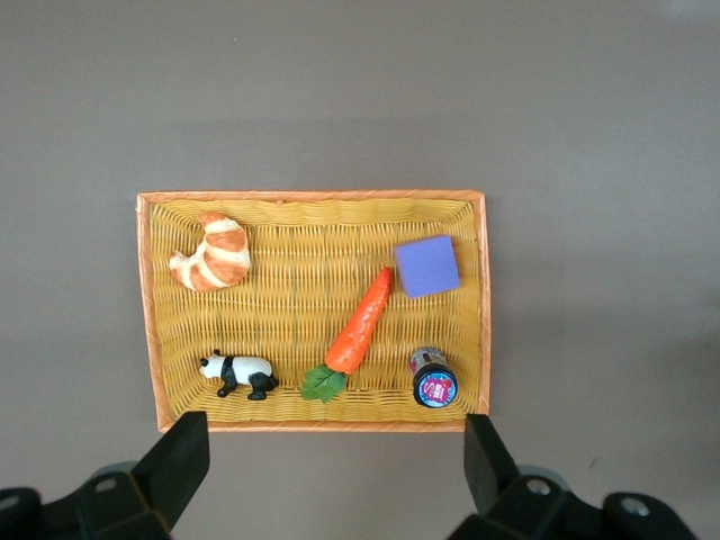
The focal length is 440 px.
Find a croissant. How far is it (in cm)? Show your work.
Position in the image: (218, 264)
Endpoints: (193, 290), (236, 222)
Apparent size = √((236 − 193)² + (290 − 222)²) = 80 px
Actual size ≈ 9.5 cm
Distance from the camera = focal length × actual size ÷ apparent size = 440 × 9.5 ÷ 80 = 52.2 cm
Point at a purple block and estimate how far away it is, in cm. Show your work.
Position in the image: (425, 261)
Endpoints: (398, 273), (454, 260)
Apparent size = √((454 − 398)² + (273 − 260)²) = 57 px
Actual size ≈ 6.4 cm
Distance from the camera = focal length × actual size ÷ apparent size = 440 × 6.4 ÷ 57 = 49.4 cm
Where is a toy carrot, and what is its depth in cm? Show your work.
Position in the image: (323, 381)
Endpoints: (311, 399), (390, 292)
Apparent size = √((390 − 311)² + (399 − 292)²) = 133 px
Actual size ≈ 15.9 cm
Distance from the camera = focal length × actual size ÷ apparent size = 440 × 15.9 ÷ 133 = 52.6 cm
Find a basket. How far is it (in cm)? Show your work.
Position in the image: (321, 244)
Endpoints: (144, 311), (488, 311)
Apparent size = 488 − 144 = 344 px
Actual size ≈ 39.5 cm
Distance from the camera = focal length × actual size ÷ apparent size = 440 × 39.5 ÷ 344 = 50.5 cm
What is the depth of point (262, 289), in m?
0.558
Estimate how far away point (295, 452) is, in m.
0.584
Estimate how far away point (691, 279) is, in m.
0.563
